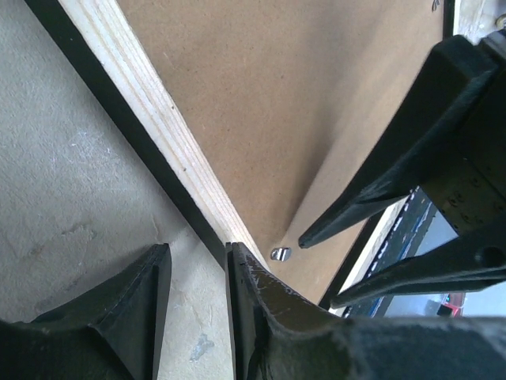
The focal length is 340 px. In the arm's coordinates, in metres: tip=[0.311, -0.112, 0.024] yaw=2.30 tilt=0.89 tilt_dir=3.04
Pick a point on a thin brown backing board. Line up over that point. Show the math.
Thin brown backing board: at (287, 74)
Spot straight below the gripper: (176, 239)
Error right in the image ≈ 0.064 m
Error up in the image ≈ 0.076 m
Image right, in the arm's axes = (cos(yaw), sin(yaw)) = (cos(2.30), sin(2.30)) = (-0.666, 0.746)
Image up, in the arm's axes = (-sin(yaw), cos(yaw)) = (-0.746, -0.666)
Move = error right × image right + error up × image up = 0.064 × (-0.666, 0.746) + 0.076 × (-0.746, -0.666) = (-0.099, -0.003) m
Target = tip + move = (0.311, -0.112) + (-0.099, -0.003) = (0.212, -0.115) m
Distance to move = √((-0.099)² + (-0.003)²) = 0.099 m
Lined up before moving (within 0.02 m)? 0.099 ≥ 0.02, so no
